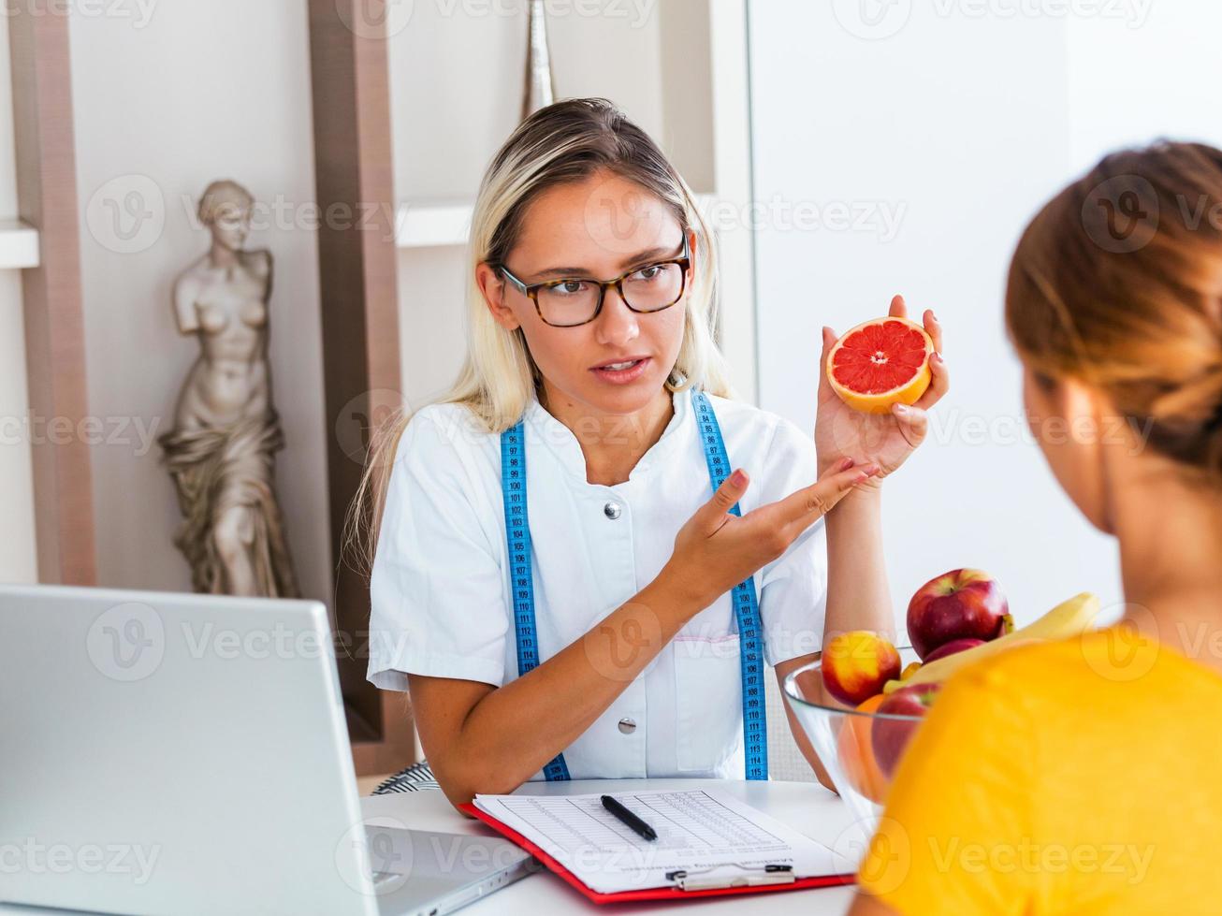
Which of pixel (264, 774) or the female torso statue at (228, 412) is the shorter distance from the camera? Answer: pixel (264, 774)
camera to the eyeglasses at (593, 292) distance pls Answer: 1.79 m
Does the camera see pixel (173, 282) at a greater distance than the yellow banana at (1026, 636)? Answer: yes
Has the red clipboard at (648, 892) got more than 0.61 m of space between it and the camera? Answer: yes
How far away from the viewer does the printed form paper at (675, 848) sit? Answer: 1.50 m
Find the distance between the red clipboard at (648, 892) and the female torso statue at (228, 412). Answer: 1.29 m
